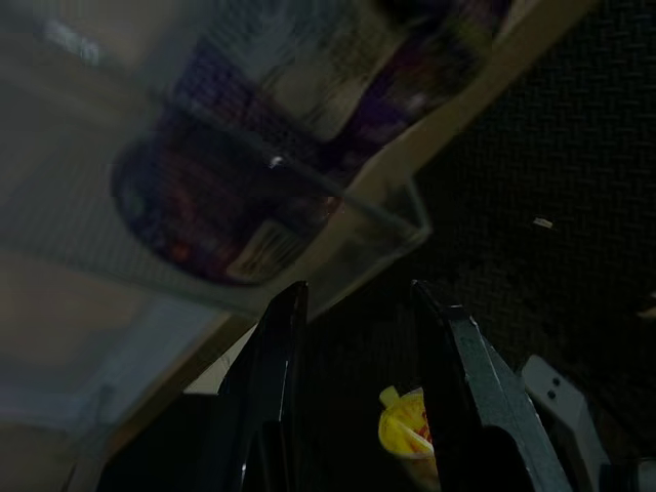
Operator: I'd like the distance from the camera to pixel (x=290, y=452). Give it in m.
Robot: Approximately 0.070 m.
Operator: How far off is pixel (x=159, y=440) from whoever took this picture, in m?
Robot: Approximately 0.069 m.
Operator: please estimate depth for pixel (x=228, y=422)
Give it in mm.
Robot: Approximately 68 mm.
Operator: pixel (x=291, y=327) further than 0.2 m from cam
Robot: No.
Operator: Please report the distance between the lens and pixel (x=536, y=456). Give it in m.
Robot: Approximately 0.062 m.
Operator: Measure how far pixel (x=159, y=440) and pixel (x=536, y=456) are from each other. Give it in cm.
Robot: Approximately 6.1 cm.
